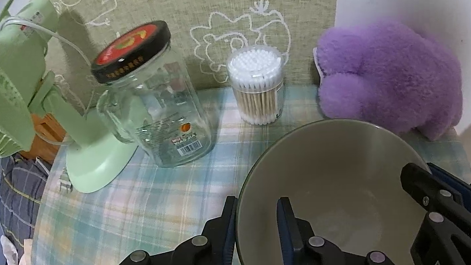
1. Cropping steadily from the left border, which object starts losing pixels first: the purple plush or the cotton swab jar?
the cotton swab jar
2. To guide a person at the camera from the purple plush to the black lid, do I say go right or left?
left
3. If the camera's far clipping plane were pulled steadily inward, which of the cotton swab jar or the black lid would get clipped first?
the cotton swab jar
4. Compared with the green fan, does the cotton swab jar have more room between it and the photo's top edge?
no
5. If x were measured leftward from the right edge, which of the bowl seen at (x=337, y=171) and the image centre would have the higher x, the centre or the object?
the centre
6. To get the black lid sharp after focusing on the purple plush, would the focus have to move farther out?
no
